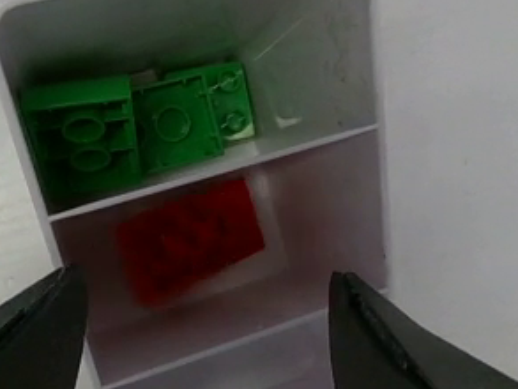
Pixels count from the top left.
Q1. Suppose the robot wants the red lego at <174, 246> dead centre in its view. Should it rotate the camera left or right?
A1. left

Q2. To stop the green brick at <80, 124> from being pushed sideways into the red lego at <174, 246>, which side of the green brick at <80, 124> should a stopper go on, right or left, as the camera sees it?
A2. right

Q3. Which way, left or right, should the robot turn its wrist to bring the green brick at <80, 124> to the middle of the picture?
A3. left

